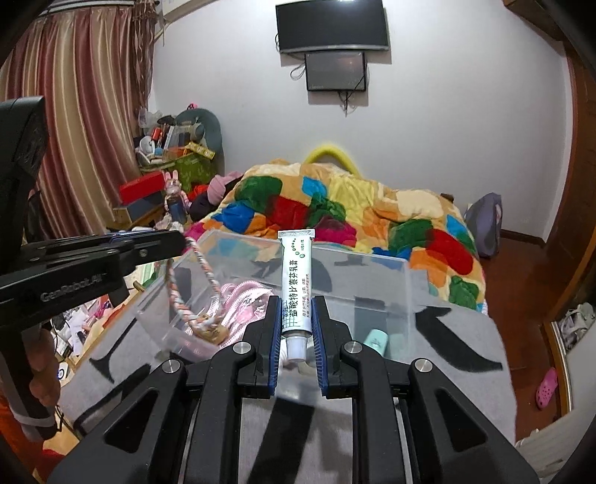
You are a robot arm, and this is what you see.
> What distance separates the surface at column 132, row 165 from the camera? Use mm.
Approximately 1437 millimetres
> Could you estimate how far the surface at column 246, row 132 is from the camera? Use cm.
Approximately 161.7 centimetres
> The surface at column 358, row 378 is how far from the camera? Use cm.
Approximately 6.6 centimetres
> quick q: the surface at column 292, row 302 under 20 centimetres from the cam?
Yes
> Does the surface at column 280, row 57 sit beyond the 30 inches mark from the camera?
Yes
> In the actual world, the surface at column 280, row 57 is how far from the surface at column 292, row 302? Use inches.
Approximately 69.0 inches
